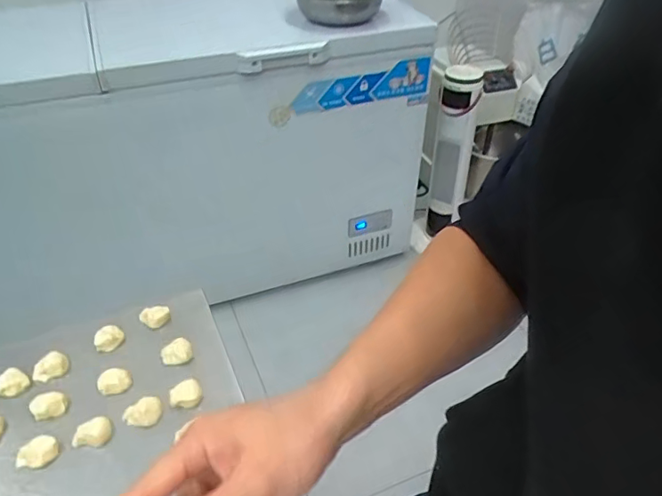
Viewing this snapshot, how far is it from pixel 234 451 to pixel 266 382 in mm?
1331

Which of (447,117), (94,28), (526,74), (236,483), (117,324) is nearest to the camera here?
(236,483)

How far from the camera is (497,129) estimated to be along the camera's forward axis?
6.811 feet

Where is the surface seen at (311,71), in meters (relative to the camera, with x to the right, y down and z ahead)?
(-0.050, -0.465, 1.387)

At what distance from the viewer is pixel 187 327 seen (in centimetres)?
55.3

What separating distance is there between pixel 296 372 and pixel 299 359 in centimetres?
4.3

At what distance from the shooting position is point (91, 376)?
51.3 centimetres

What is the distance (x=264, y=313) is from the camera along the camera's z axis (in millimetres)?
1726

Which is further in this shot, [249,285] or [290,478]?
[249,285]

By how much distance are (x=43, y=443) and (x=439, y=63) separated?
1.59 m

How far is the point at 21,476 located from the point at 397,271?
5.158 feet

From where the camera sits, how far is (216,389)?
56.9 centimetres

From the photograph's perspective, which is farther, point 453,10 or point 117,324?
point 453,10

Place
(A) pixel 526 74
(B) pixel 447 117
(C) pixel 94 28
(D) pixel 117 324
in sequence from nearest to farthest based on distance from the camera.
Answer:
(D) pixel 117 324, (C) pixel 94 28, (B) pixel 447 117, (A) pixel 526 74

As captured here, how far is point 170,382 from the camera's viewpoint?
0.55m

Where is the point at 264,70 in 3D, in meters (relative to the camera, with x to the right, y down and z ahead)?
(-0.173, -0.464, 1.376)

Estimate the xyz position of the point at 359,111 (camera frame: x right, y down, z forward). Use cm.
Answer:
(8.2, -40.2, 154.9)

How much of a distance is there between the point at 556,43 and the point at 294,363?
160.6cm

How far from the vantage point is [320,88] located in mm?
1446

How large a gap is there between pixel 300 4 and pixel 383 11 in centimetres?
26.0

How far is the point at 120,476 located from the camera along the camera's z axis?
1.392 ft

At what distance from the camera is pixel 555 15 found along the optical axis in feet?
6.93

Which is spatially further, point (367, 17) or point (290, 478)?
point (367, 17)
